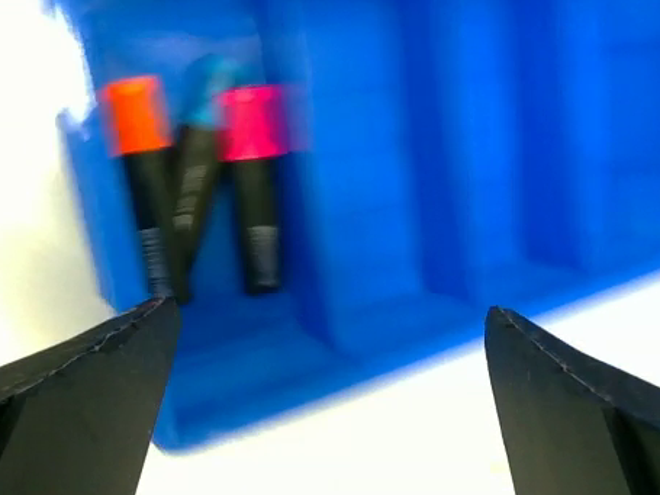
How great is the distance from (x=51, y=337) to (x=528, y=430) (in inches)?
9.55

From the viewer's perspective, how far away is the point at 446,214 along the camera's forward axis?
310mm

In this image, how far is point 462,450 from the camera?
1.290ft

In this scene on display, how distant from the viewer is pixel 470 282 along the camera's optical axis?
30.4 cm

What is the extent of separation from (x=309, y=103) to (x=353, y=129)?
30 mm

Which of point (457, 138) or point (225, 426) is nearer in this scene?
point (225, 426)

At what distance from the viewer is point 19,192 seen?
0.870ft

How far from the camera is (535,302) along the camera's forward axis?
0.976ft

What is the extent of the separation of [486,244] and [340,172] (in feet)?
0.379

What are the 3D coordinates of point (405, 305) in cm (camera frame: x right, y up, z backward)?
(4.4, -3.4, -33.1)

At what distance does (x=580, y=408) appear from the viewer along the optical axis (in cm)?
8.5

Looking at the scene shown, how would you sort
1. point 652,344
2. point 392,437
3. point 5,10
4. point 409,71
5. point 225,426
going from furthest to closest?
point 652,344 > point 392,437 > point 409,71 > point 5,10 > point 225,426

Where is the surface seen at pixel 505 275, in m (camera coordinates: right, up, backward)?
(0.111, -0.017, -0.356)

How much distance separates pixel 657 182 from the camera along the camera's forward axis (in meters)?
0.365

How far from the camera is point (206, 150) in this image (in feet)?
0.895

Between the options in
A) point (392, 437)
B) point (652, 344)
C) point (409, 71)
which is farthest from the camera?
point (652, 344)

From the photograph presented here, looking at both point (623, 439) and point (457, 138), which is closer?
point (623, 439)

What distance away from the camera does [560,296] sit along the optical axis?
302mm

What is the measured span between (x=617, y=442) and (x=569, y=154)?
0.934 feet

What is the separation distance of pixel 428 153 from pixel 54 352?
0.241 metres

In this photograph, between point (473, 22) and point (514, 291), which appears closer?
point (514, 291)

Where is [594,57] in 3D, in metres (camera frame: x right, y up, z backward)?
(0.182, 0.131, -0.385)

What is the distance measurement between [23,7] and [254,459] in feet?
0.846
